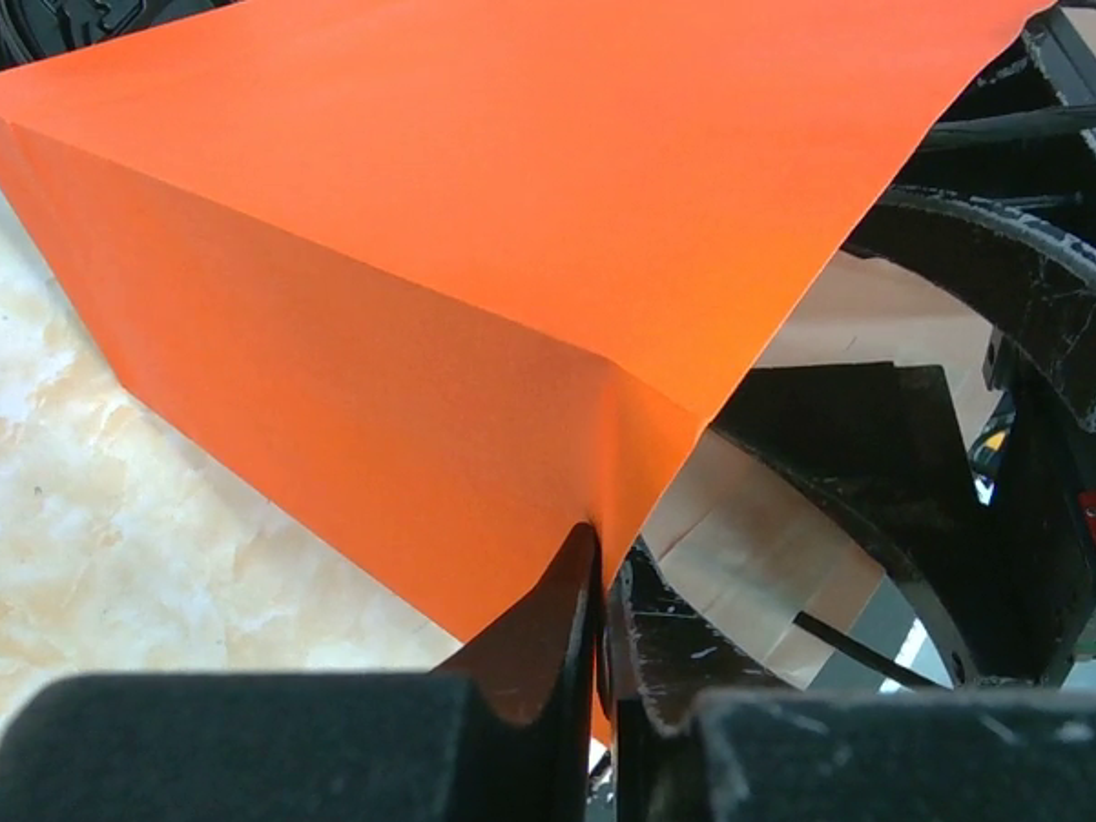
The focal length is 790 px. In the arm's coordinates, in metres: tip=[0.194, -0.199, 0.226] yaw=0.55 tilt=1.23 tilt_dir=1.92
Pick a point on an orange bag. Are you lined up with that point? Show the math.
Orange bag: at (436, 228)
Where the gripper would land if lowered straight down: (347, 616)
Gap right in the image ≈ -0.041 m (measured in the arm's xy plane; from this camera angle, the point appears right of the landing spot)
Gap up in the image ≈ 0.046 m
Image right, in the arm's axes = (cos(yaw), sin(yaw)) = (cos(0.55), sin(0.55)) = (0.853, 0.523)
Image up, in the arm's axes = (-sin(yaw), cos(yaw)) = (-0.523, 0.853)
Move = gap right × image right + gap up × image up = -0.041 × (0.853, 0.523) + 0.046 × (-0.523, 0.853) = (-0.059, 0.018) m
New position = tip + move = (0.194, -0.199) + (-0.059, 0.018) = (0.135, -0.181) m
Distance to move = √((-0.059)² + 0.018²) = 0.062 m
Lined up (within 0.02 m)? 0.062 ≥ 0.02, so no
